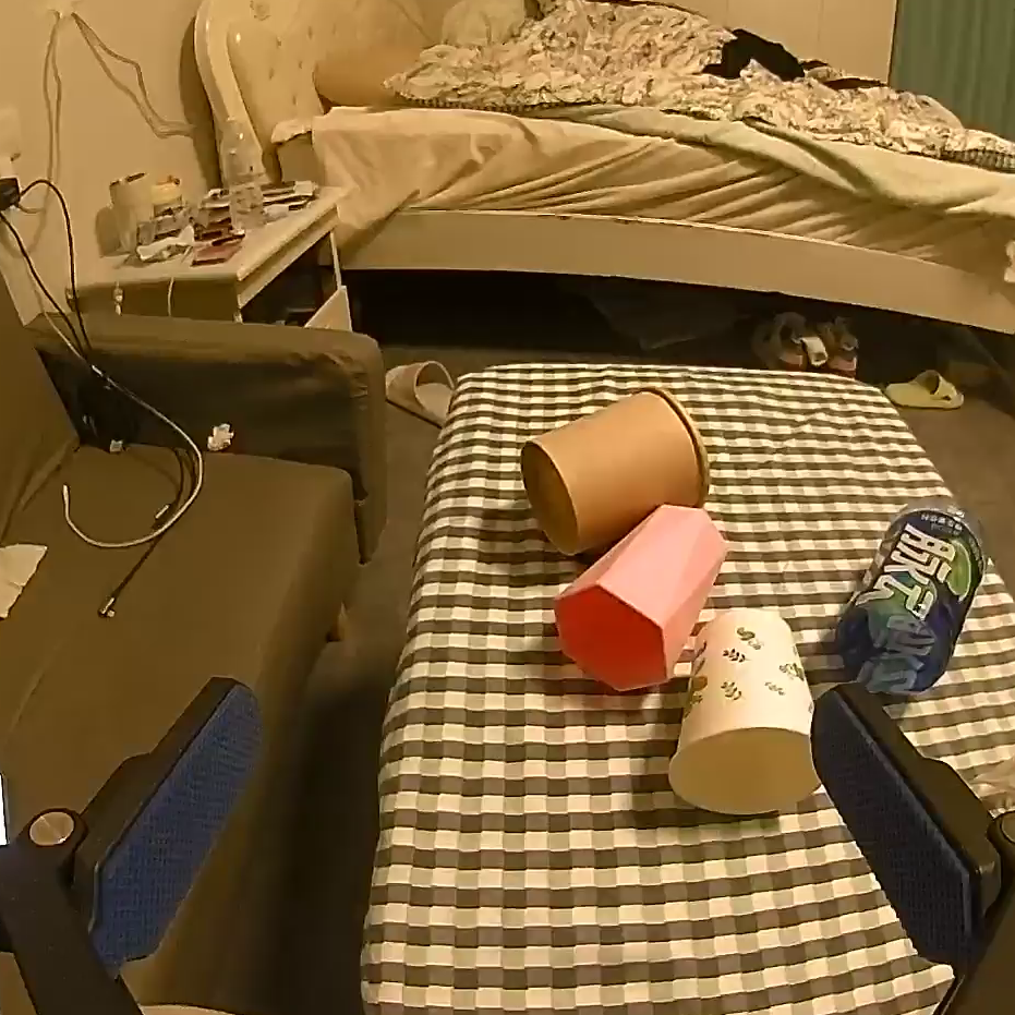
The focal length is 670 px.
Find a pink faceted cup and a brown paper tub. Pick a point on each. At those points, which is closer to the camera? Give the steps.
Pink faceted cup: pixel (637, 593), depth ≈ 30.6 cm
Brown paper tub: pixel (614, 463), depth ≈ 37.0 cm
Comparison: 30.6 < 37.0
Closer: pink faceted cup
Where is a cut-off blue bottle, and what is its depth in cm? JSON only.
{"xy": [914, 599], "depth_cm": 29.4}
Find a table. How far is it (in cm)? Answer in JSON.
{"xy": [560, 950], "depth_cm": 23.1}
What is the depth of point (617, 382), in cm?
55.8
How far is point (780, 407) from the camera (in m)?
0.535
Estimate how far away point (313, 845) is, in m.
0.728
